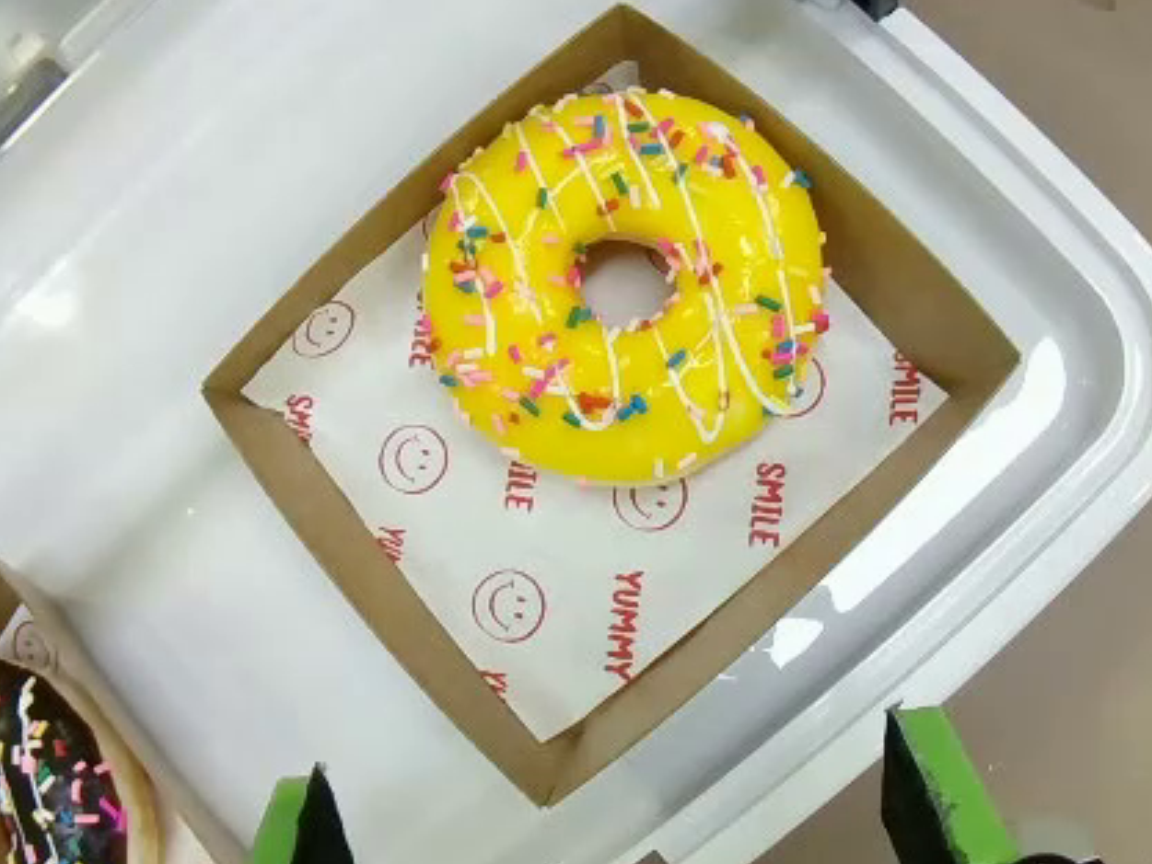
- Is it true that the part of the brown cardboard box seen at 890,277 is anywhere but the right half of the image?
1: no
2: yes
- 1
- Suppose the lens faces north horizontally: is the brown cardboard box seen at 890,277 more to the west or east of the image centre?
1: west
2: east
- 2
